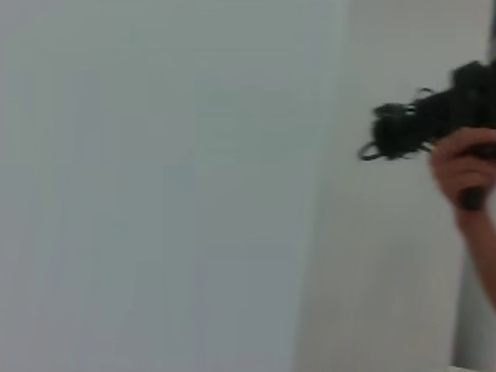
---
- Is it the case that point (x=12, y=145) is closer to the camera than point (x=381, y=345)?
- Yes
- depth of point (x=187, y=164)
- Relative to the camera, point (x=187, y=164) sits at a depth of 81.0 cm.
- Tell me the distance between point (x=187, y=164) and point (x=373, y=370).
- Point (x=373, y=370) lies at a distance from point (x=187, y=164) of about 113.1 cm.
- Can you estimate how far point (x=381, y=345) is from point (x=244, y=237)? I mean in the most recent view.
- Point (x=244, y=237) and point (x=381, y=345) sit about 110.1 cm from each other.
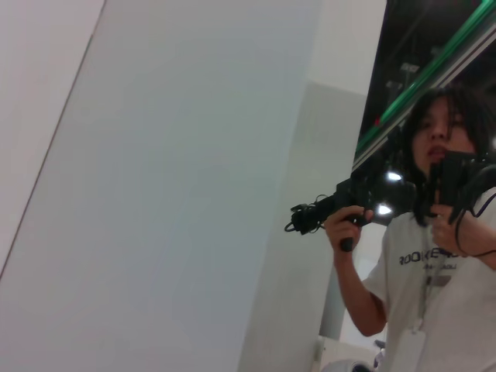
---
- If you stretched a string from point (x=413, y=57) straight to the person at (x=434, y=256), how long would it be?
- A straight line from point (x=413, y=57) to the person at (x=434, y=256) would be 369.1 cm long.
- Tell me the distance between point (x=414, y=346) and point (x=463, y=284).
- Point (x=463, y=284) lies at a distance from point (x=414, y=346) of about 16.7 cm.
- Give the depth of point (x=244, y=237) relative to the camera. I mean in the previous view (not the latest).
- The camera is separated from point (x=244, y=237) by 80.4 cm.
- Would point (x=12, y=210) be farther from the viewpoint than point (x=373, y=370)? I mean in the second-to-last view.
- No
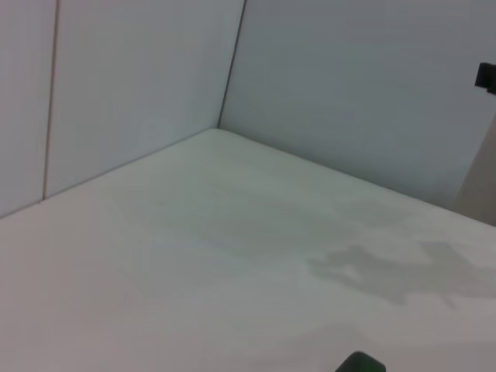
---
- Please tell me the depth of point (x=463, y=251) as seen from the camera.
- From where the picture was taken, point (x=463, y=251) is about 54.0 cm away.
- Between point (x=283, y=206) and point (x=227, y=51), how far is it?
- distance from point (x=227, y=51) to point (x=283, y=206) is roughly 27.4 cm
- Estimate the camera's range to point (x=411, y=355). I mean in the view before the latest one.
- From where the picture was taken, point (x=411, y=355) is about 101.9 cm away.
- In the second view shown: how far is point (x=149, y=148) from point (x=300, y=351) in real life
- From point (x=300, y=351) to point (x=149, y=148) it is 122.8 cm.
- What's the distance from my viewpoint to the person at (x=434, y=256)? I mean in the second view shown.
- The person at (x=434, y=256) is at a depth of 109.9 cm.
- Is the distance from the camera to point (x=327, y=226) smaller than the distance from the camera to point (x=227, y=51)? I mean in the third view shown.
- Yes
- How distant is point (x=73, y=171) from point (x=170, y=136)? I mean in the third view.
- Between point (x=170, y=136) and point (x=73, y=171), the distance is 18.5 cm.
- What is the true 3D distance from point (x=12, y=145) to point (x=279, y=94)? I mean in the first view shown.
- Measured in 3D, the distance from point (x=12, y=145) to point (x=279, y=94) is 24.7 cm.
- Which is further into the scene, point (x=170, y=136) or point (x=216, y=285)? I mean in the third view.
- Out of point (x=170, y=136) and point (x=216, y=285), the one further from the camera is point (x=170, y=136).
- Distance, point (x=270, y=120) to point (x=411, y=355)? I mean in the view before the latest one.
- Straight-line distance, point (x=270, y=120) to point (x=411, y=355): 60.3 cm.
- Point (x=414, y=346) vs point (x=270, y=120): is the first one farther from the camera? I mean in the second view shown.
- Yes
